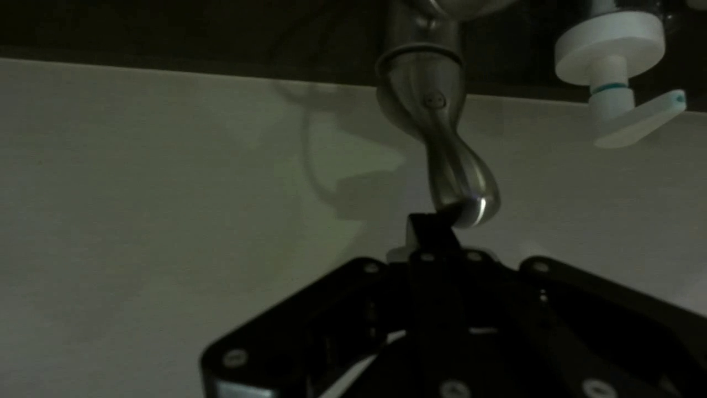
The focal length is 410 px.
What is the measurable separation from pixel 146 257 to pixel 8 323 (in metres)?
0.106

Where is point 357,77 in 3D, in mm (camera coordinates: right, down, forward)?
(1, -100, 329)

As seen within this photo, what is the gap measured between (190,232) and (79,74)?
0.158m

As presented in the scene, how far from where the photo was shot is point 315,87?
0.337 meters

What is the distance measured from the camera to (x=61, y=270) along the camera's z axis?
1.027ft

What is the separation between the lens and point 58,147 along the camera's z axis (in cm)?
32.3

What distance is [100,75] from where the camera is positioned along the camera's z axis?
33.1 centimetres

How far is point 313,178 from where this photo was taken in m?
0.337

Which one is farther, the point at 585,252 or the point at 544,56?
the point at 585,252

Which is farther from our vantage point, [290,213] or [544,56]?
[290,213]

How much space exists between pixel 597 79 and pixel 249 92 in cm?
25.3

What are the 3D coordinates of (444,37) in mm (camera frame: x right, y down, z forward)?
(45, -84, 210)

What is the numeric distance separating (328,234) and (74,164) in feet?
0.688

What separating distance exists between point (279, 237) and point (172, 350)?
0.121 meters

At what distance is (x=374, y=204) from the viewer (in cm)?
34.0

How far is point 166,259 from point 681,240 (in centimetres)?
43.3

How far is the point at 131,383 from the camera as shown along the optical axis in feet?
1.035

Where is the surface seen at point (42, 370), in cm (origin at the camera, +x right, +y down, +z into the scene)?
(-23.6, 12.8, 30.4)

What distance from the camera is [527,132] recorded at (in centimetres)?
34.1

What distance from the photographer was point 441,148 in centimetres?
18.3
